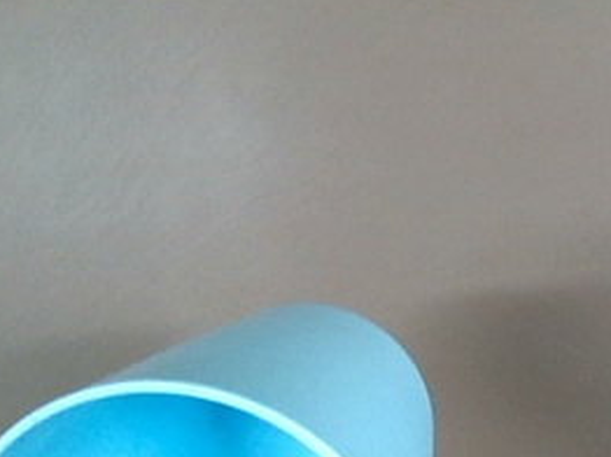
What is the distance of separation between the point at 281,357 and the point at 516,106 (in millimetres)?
202

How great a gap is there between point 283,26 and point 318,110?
33 millimetres

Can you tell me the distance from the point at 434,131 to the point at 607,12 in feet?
0.26

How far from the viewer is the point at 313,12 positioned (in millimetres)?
341

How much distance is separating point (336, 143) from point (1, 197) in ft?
0.42

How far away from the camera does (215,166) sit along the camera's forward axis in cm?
34.9

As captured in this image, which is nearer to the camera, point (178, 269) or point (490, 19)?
point (490, 19)

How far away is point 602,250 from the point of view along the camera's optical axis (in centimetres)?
32.7

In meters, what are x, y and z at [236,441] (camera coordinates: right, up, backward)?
(-0.015, -0.050, -0.217)

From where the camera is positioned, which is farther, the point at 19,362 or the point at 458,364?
the point at 19,362

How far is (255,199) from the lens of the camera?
34.8 cm

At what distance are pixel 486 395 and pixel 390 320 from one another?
1.81 inches

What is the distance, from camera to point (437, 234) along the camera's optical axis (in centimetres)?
33.7

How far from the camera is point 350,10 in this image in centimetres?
33.9

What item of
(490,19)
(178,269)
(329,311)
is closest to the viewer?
(329,311)

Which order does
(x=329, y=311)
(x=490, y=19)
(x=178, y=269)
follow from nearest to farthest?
(x=329, y=311) → (x=490, y=19) → (x=178, y=269)

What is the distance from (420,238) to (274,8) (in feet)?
0.33

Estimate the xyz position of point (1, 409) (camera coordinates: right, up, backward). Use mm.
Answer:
(-113, -69, -367)

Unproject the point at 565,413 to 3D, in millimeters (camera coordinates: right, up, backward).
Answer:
(98, -71, -331)

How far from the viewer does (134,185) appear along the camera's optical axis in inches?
13.96

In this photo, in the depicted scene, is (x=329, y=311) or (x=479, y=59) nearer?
(x=329, y=311)

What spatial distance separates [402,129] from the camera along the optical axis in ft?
1.11

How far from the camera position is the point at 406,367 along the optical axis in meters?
0.19
